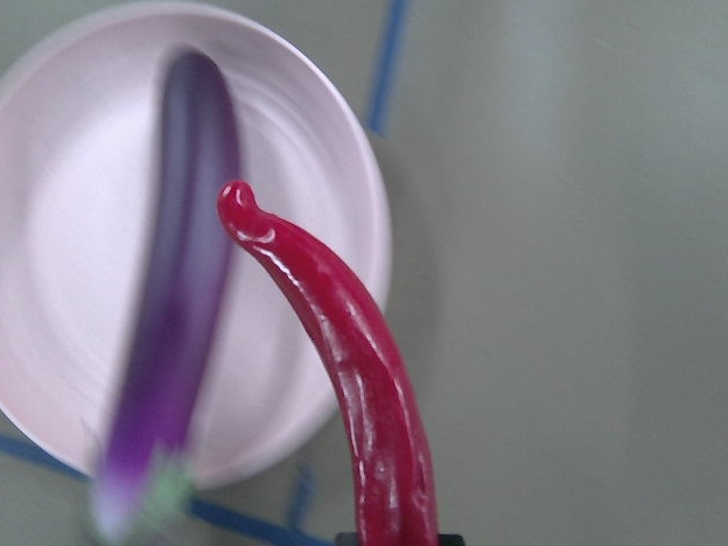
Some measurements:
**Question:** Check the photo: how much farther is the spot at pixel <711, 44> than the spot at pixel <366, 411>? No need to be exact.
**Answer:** 163 mm

